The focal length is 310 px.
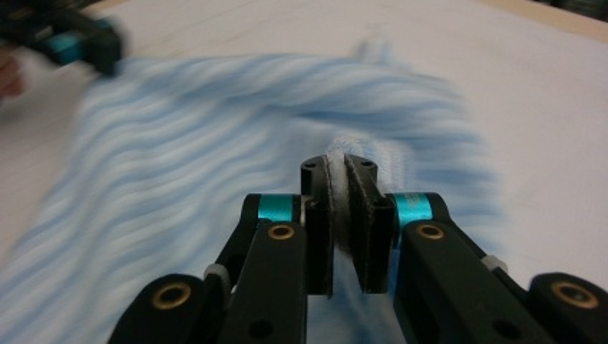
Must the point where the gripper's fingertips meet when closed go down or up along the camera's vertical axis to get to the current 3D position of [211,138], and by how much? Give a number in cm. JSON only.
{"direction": "up", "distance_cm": 2.9}

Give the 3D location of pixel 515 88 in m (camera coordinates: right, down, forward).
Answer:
(0.148, -0.059, 0.214)

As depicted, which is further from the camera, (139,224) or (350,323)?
(139,224)

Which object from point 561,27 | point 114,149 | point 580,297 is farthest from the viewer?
point 561,27

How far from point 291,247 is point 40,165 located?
0.778 feet

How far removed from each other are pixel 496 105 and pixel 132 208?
23.6cm

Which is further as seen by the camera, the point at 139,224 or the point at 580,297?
the point at 139,224

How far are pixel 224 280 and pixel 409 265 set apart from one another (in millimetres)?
40

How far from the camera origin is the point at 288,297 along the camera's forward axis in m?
0.052

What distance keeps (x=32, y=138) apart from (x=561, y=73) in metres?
0.392

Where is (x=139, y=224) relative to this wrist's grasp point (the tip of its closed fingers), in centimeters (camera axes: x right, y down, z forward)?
(-9.7, 1.9, 5.4)

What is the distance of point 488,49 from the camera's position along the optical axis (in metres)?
0.247

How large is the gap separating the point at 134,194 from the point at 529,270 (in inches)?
8.12

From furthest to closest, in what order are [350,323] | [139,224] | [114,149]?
[114,149] → [139,224] → [350,323]

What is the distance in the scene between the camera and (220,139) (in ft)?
0.617

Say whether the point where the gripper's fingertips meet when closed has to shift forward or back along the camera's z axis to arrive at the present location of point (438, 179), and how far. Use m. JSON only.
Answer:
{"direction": "forward", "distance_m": 0.050}

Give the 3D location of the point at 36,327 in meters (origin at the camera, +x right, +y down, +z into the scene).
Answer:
(-0.125, 0.072, 0.145)

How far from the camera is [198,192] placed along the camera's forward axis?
17.7cm

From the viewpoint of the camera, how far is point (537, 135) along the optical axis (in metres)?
0.186

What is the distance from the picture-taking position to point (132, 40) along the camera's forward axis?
1.058ft

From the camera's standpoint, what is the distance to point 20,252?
17.0 centimetres

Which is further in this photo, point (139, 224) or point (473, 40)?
point (473, 40)

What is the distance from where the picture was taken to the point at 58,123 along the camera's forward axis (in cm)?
24.5

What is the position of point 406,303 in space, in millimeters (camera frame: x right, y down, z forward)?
(24, 30, 70)

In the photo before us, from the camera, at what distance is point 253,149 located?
0.186 m

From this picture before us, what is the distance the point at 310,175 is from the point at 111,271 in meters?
0.120

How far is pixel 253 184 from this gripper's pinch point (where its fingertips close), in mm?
72
